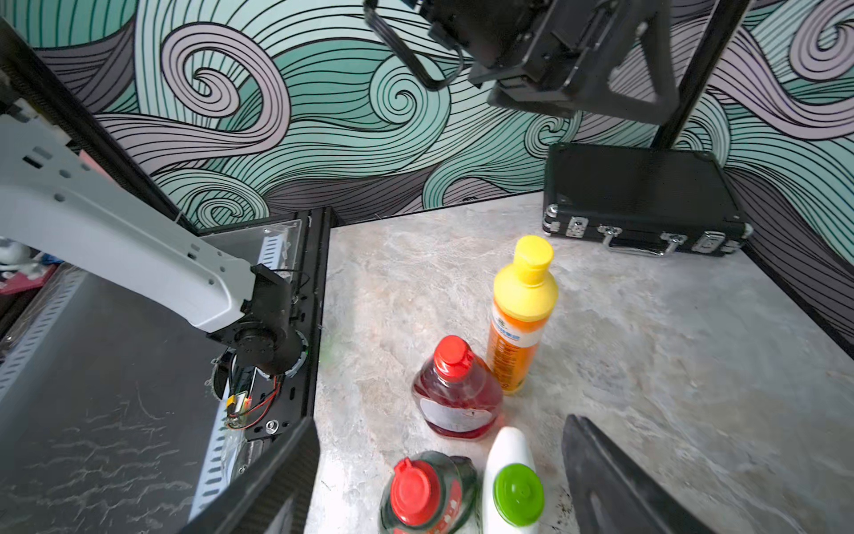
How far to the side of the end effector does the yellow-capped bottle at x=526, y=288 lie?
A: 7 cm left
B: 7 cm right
B
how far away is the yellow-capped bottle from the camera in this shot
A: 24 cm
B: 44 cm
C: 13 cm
A
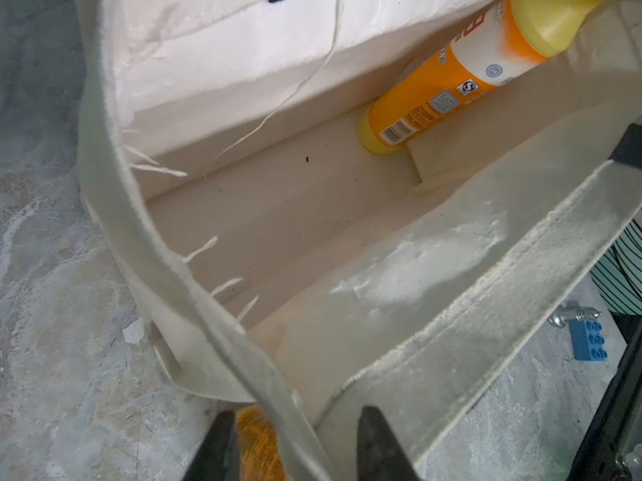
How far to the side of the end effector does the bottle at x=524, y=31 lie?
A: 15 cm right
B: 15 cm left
A
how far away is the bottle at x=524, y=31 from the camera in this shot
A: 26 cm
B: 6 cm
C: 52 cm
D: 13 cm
A
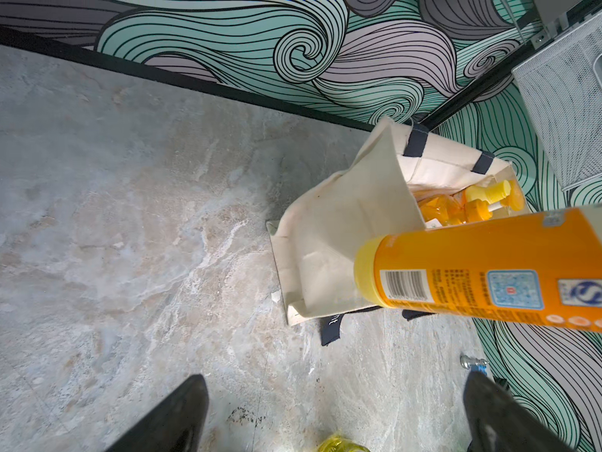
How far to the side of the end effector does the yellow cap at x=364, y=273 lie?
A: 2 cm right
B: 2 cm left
A
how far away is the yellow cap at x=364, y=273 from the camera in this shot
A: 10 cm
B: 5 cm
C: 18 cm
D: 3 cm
C
